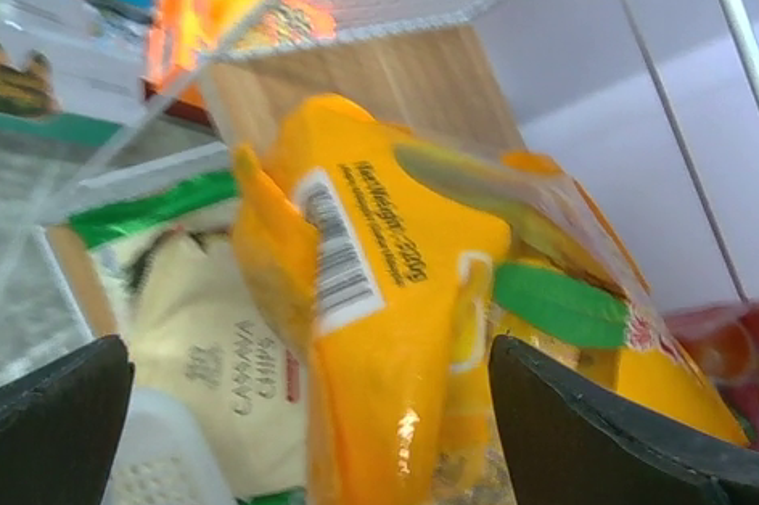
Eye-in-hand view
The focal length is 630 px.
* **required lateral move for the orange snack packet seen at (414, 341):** right
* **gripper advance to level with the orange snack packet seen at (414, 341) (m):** 0.006
